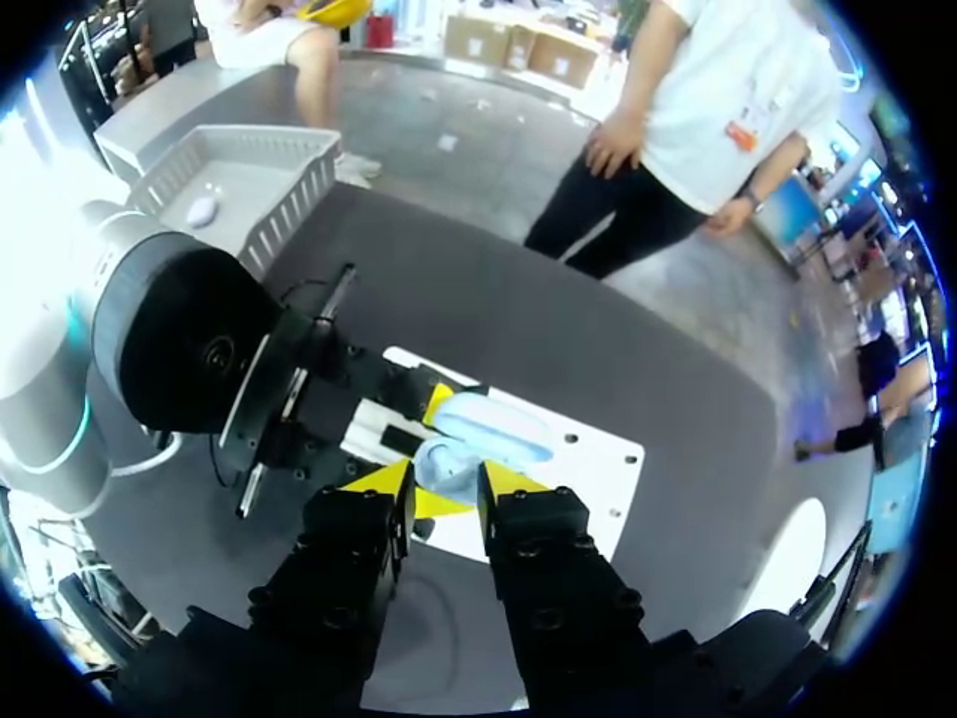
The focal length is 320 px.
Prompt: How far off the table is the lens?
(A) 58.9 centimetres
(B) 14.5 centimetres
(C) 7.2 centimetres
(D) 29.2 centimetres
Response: (D)

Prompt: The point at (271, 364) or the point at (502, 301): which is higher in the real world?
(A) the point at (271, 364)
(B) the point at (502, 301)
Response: (A)

